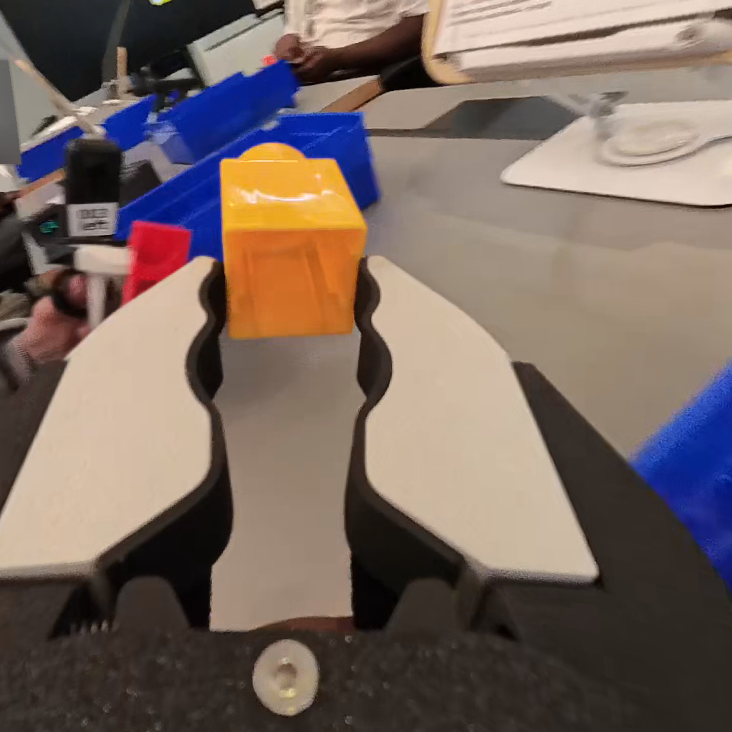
<question>How much distance separates the camera from the spot at x=565, y=585 in cm? Tell me briefly.</question>
<answer>6.8cm.</answer>
<question>How much distance separates the camera from the spot at x=160, y=557 in cm? Tell me briefly.</question>
<answer>6.8cm.</answer>
<question>How much distance separates the camera from the spot at x=347, y=158 in cm? Tell me briefly.</question>
<answer>57.7cm.</answer>
<question>How much distance separates the camera from the spot at x=654, y=203 in cm? Tell me briefly.</question>
<answer>44.1cm.</answer>
<question>How much distance separates the camera from the spot at x=341, y=67 in cm? Tell me briefly.</question>
<answer>134.8cm.</answer>
